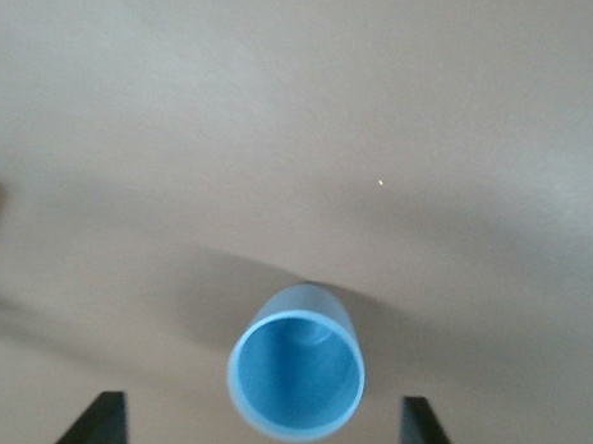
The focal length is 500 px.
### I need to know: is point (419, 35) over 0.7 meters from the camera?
No.

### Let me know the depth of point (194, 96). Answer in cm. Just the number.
36.6

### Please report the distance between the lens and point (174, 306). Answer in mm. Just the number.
392

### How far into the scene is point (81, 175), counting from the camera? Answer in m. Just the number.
0.381

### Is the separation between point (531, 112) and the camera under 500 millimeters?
Yes.

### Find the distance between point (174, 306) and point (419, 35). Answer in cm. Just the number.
27.3

